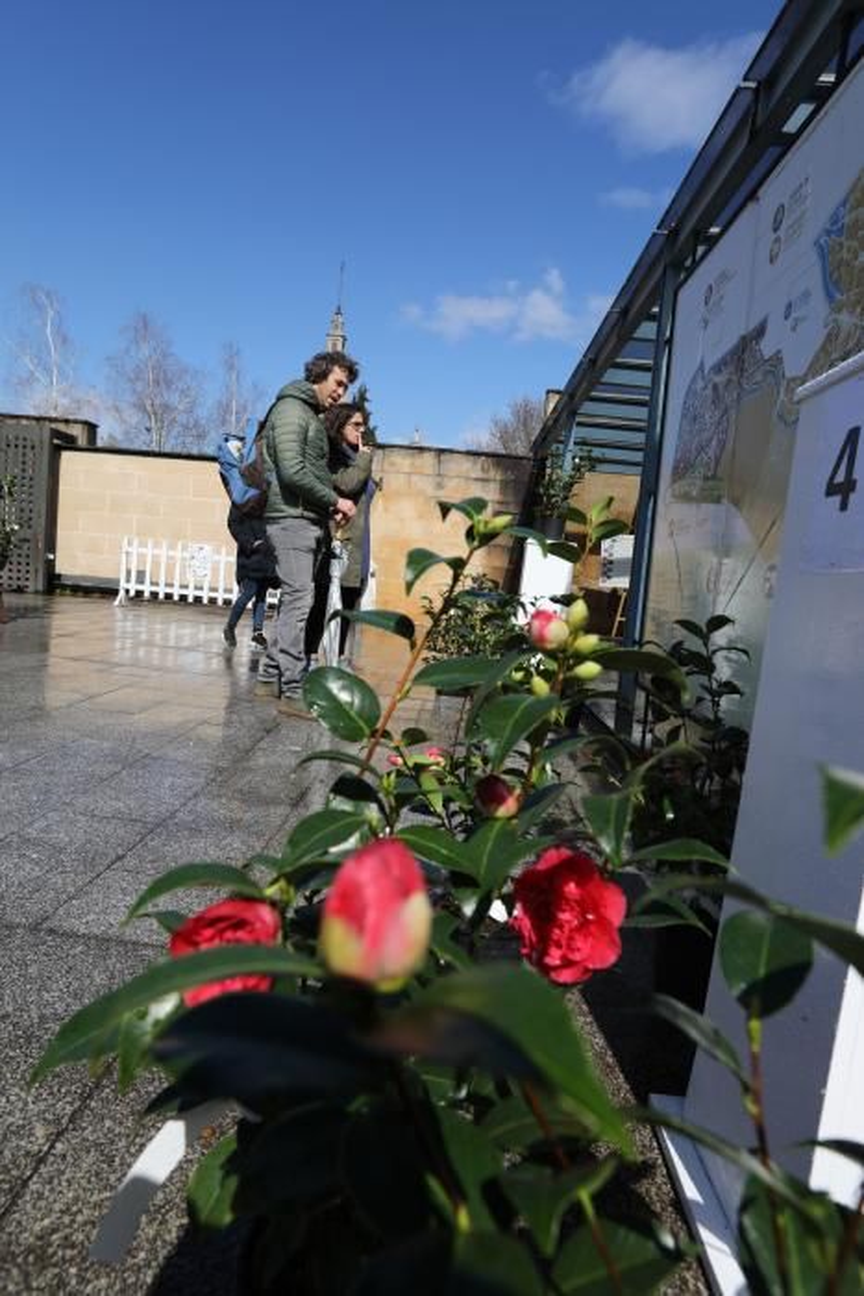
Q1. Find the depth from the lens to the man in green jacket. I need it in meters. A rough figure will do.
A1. about 4.3 m

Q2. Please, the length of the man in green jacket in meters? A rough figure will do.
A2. about 1.5 m

